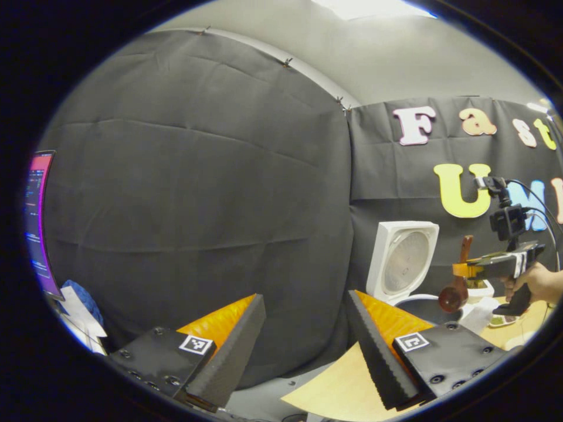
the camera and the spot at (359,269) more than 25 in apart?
yes
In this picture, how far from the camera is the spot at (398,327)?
around 2.9 in
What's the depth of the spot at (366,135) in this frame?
around 43.2 in
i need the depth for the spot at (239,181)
around 25.5 in
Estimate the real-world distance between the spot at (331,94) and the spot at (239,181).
around 44.9 in
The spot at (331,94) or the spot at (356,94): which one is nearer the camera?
the spot at (331,94)
